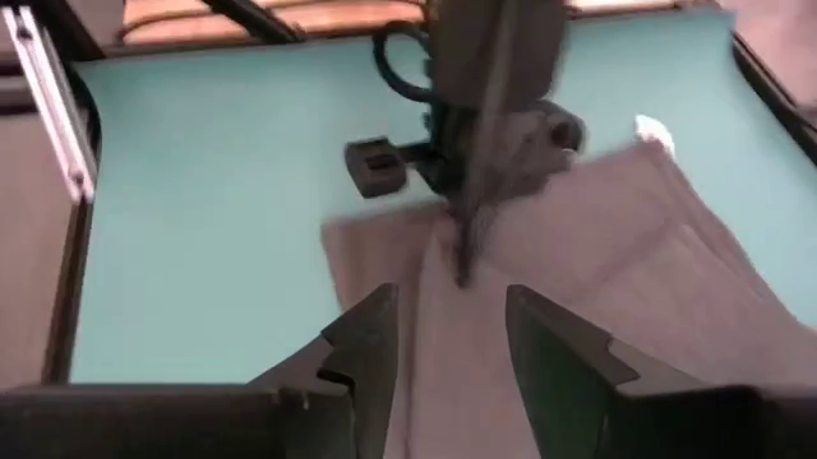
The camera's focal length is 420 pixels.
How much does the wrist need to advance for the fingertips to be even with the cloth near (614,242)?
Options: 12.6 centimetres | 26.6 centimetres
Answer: 26.6 centimetres
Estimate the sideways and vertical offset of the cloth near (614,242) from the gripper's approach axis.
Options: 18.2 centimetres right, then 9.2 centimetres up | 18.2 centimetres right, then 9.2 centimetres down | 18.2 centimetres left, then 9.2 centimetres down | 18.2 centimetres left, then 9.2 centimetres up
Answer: 18.2 centimetres right, then 9.2 centimetres down
